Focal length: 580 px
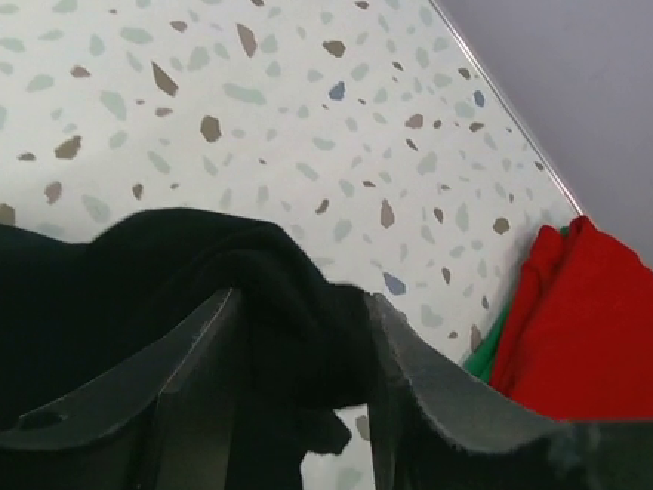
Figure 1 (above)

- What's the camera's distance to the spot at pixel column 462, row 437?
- 0.062 m.
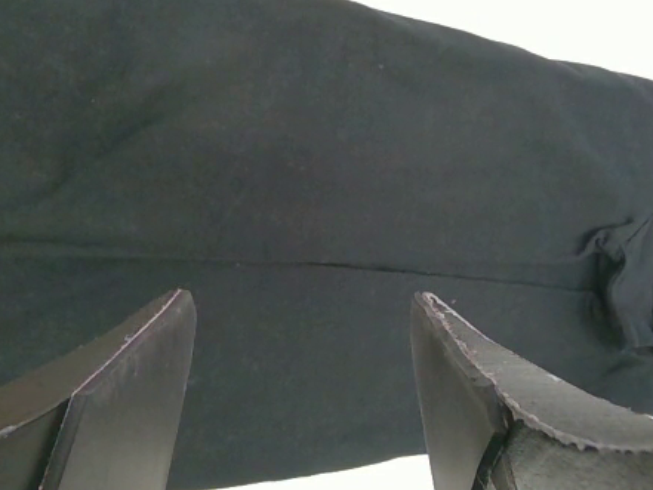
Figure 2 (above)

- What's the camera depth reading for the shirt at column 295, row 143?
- 0.278 m.
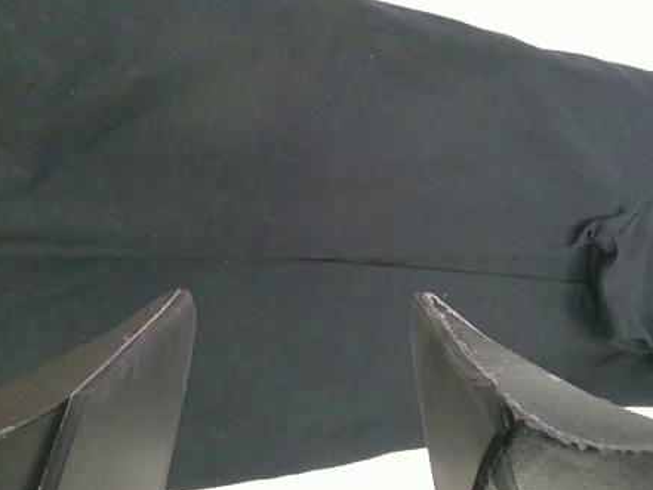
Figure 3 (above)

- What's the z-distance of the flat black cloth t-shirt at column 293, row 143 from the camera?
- 0.273 m.
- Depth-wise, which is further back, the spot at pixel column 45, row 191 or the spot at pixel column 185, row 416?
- The spot at pixel column 185, row 416.
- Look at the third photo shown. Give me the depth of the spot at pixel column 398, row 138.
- 0.302 m.
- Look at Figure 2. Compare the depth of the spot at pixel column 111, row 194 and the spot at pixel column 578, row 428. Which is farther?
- The spot at pixel column 111, row 194.
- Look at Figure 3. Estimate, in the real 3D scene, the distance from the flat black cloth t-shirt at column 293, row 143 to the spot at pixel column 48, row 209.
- 0.111 m.
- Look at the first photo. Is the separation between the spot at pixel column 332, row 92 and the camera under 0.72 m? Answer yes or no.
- Yes.
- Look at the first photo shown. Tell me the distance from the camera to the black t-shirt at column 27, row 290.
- 0.300 m.
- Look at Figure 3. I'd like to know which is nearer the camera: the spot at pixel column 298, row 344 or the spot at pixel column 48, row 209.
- The spot at pixel column 48, row 209.
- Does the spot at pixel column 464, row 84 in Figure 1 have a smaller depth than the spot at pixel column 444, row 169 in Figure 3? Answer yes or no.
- No.
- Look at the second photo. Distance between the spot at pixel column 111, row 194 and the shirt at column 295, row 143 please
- 0.088 m.
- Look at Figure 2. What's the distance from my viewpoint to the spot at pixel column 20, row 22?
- 0.203 m.
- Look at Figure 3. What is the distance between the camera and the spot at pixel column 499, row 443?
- 0.077 m.
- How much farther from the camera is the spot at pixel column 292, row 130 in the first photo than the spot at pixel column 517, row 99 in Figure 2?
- 0.082 m.
